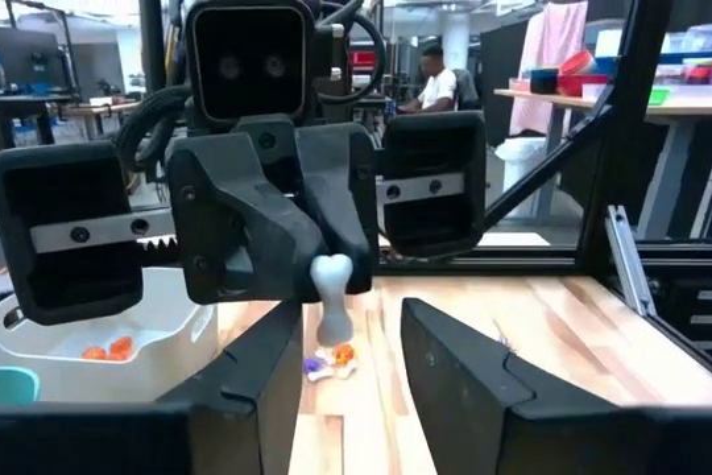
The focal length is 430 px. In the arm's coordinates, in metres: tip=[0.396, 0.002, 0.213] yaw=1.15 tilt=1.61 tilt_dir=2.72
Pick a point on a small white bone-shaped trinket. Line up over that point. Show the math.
Small white bone-shaped trinket: at (334, 297)
Going straight down, the gripper lands at: (354, 315)
Gap right in the picture ≈ -0.006 m
Gap up in the picture ≈ -0.011 m (measured in the arm's xy plane; from this camera angle, the point appears above the landing spot)
Picture right, in the arm's axes = (cos(yaw), sin(yaw)) = (cos(1.15), sin(1.15)) = (0.408, 0.913)
Picture up, in the arm's axes = (-sin(yaw), cos(yaw)) = (-0.913, 0.408)
Move = gap right × picture right + gap up × picture up = -0.006 × (0.408, 0.913) + (-0.011) × (-0.913, 0.408) = (0.008, -0.010) m
Goal = tip + move = (0.396, 0.002) + (0.008, -0.010) = (0.404, -0.008) m
Length of the move = √(0.008² + (-0.010)²) = 0.013 m
Lined up already (within 0.02 m)? 0.013 < 0.02, so yes
